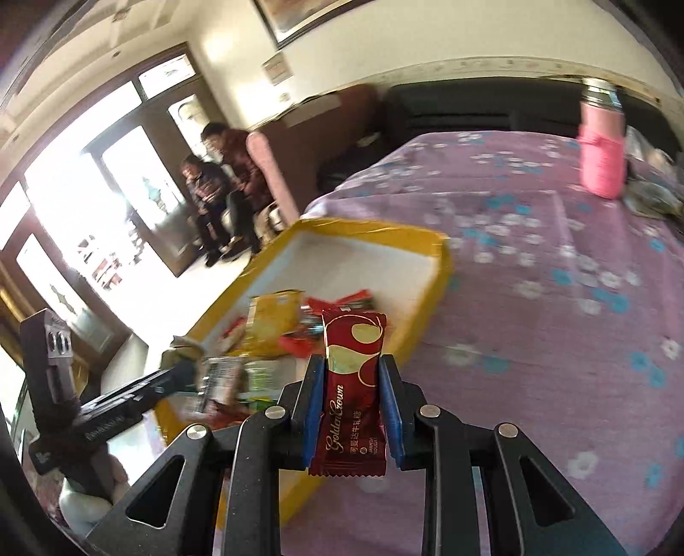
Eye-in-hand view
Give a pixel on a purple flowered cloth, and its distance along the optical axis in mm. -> (556, 300), 190 mm
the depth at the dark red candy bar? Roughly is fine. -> Roughly 111 mm.
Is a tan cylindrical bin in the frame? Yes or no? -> no
